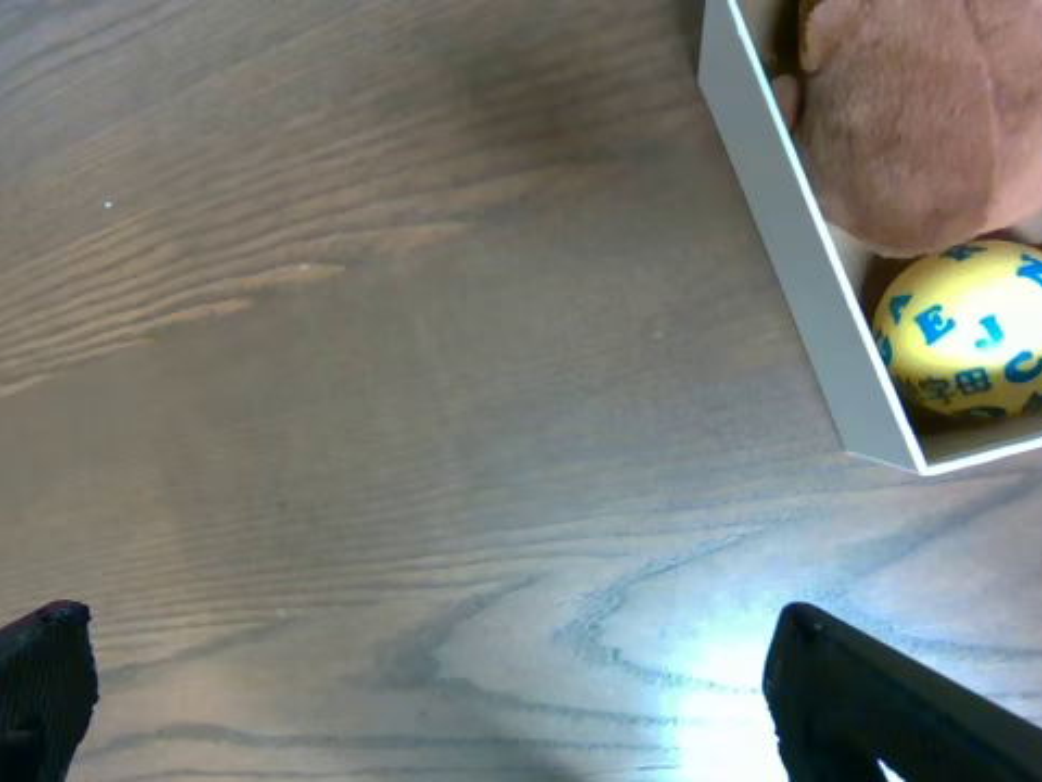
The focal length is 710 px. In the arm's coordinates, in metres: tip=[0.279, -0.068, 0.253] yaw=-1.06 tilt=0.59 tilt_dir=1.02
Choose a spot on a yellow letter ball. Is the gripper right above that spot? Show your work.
Yellow letter ball: pixel (986, 313)
Going straight down, the gripper lands at: (585, 486)
Error right in the image ≈ 0.142 m
Error up in the image ≈ 0.069 m
Image right, in the arm's axes = (cos(yaw), sin(yaw)) = (cos(-1.06), sin(-1.06)) = (0.489, -0.872)
Image up, in the arm's axes = (-sin(yaw), cos(yaw)) = (0.872, 0.489)
Move = error right * image right + error up * image up = 0.142 * (0.489, -0.872) + 0.069 * (0.872, 0.489) = (0.130, -0.090) m
Goal = tip + move = (0.279, -0.068) + (0.130, -0.090) = (0.409, -0.158) m
Distance to move = sqrt(0.130^2 + (-0.090)^2) = 0.158 m
Lined up (within 0.02 m)? 0.158 >= 0.02, so no
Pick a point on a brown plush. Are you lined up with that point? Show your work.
Brown plush: pixel (938, 127)
Going straight down, the gripper lands at: (585, 486)
Error right in the image ≈ 0.121 m
Error up in the image ≈ 0.125 m
Image right, in the arm's axes = (cos(yaw), sin(yaw)) = (cos(-1.06), sin(-1.06)) = (0.489, -0.872)
Image up, in the arm's axes = (-sin(yaw), cos(yaw)) = (0.872, 0.489)
Move = error right * image right + error up * image up = 0.121 * (0.489, -0.872) + 0.125 * (0.872, 0.489) = (0.168, -0.044) m
Goal = tip + move = (0.279, -0.068) + (0.168, -0.044) = (0.447, -0.112) m
Distance to move = sqrt(0.168^2 + (-0.044)^2) = 0.174 m
Lined up (within 0.02 m)? 0.174 >= 0.02, so no
